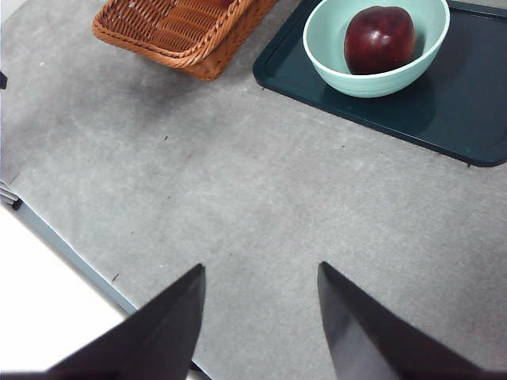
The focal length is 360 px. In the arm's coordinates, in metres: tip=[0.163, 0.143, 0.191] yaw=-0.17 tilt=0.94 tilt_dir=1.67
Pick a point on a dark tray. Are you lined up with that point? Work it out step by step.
Dark tray: at (451, 112)
Going straight down, the gripper lands at: (338, 340)
Offset right in the picture ≈ 0.117 m
Offset up in the picture ≈ 0.179 m
Picture right, in the arm's axes = (cos(yaw), sin(yaw)) = (cos(-0.17), sin(-0.17)) = (0.986, -0.169)
Picture up, in the arm's axes = (-sin(yaw), cos(yaw)) = (0.169, 0.986)
Move = offset right × picture right + offset up × picture up = 0.117 × (0.986, -0.169) + 0.179 × (0.169, 0.986) = (0.146, 0.157) m
Target = tip + move = (0.163, 0.143) + (0.146, 0.157) = (0.309, 0.300) m
Distance to move = √(0.146² + 0.157²) = 0.214 m
Lined up (within 0.02 m)? 0.214 ≥ 0.02, so no
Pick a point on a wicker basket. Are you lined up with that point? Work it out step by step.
Wicker basket: at (191, 36)
Going straight down, the gripper lands at: (338, 340)
Offset right in the picture ≈ -0.144 m
Offset up in the picture ≈ 0.359 m
Picture right, in the arm's axes = (cos(yaw), sin(yaw)) = (cos(-0.17), sin(-0.17)) = (0.986, -0.169)
Picture up, in the arm's axes = (-sin(yaw), cos(yaw)) = (0.169, 0.986)
Move = offset right × picture right + offset up × picture up = -0.144 × (0.986, -0.169) + 0.359 × (0.169, 0.986) = (-0.081, 0.378) m
Target = tip + move = (0.163, 0.143) + (-0.081, 0.378) = (0.082, 0.521) m
Distance to move = √((-0.081)² + 0.378²) = 0.387 m
Lined up (within 0.02 m)? 0.387 ≥ 0.02, so no
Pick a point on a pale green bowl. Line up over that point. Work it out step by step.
Pale green bowl: at (328, 21)
Going straight down, the gripper lands at: (338, 340)
Offset right in the picture ≈ 0.027 m (measured in the arm's xy plane; from this camera angle, the point appears left of the landing spot)
Offset up in the picture ≈ 0.282 m
Picture right, in the arm's axes = (cos(yaw), sin(yaw)) = (cos(-0.17), sin(-0.17)) = (0.986, -0.169)
Picture up, in the arm's axes = (-sin(yaw), cos(yaw)) = (0.169, 0.986)
Move = offset right × picture right + offset up × picture up = 0.027 × (0.986, -0.169) + 0.282 × (0.169, 0.986) = (0.074, 0.273) m
Target = tip + move = (0.163, 0.143) + (0.074, 0.273) = (0.237, 0.416) m
Distance to move = √(0.074² + 0.273²) = 0.283 m
Already lined up (within 0.02 m)? 0.283 ≥ 0.02, so no
